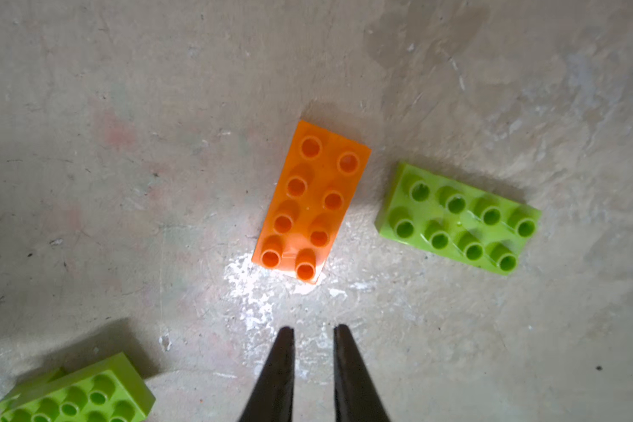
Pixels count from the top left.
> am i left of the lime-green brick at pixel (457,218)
Yes.
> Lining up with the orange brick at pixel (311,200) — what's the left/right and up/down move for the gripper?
Aiming the tool tip at the orange brick at pixel (311,200) without moving forward requires 0.0 in left and 1.0 in up.
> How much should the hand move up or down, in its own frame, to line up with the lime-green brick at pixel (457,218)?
The TCP, moving up or down in the tool frame to center on the lime-green brick at pixel (457,218), needs to go 0.7 in up.
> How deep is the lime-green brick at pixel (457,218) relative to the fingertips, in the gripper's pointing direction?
Ignoring sideways offset, the lime-green brick at pixel (457,218) is ahead of the fingertips along the approach axis by 1.7 in.
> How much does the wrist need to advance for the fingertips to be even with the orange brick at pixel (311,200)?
For the fingertips to be even with the orange brick at pixel (311,200), the arm must advance 1.7 in.
